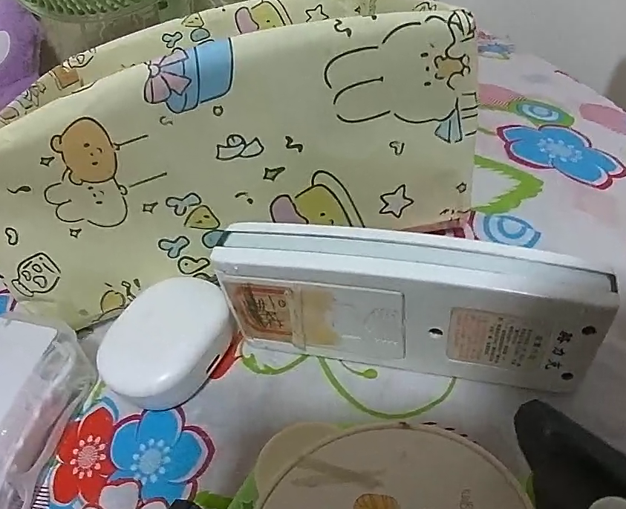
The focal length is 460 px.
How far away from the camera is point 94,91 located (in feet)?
0.419

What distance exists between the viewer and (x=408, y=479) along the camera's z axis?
0.326 ft

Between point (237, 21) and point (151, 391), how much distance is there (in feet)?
0.729

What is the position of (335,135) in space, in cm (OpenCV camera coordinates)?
(0.7, -4.2, 15.6)

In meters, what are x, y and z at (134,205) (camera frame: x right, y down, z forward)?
(-0.064, -0.021, 0.156)

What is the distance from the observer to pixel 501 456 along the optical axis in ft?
0.380

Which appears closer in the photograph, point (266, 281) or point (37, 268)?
point (266, 281)

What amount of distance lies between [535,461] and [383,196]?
0.115m

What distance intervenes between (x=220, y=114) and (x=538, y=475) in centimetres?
13.4

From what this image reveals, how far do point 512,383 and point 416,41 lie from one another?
0.390 feet

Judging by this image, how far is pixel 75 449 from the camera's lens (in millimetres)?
143

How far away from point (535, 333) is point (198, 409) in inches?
4.40

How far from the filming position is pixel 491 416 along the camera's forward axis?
0.127 m

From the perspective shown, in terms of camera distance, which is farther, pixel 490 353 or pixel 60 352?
pixel 60 352

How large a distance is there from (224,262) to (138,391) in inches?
2.04

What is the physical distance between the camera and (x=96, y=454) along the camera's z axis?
140 millimetres

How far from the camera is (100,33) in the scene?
50.6 centimetres

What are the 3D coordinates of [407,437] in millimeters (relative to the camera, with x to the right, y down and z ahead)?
(24, 47, 109)

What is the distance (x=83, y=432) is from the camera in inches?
5.85

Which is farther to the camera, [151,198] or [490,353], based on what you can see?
[151,198]

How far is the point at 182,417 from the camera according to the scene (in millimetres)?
146
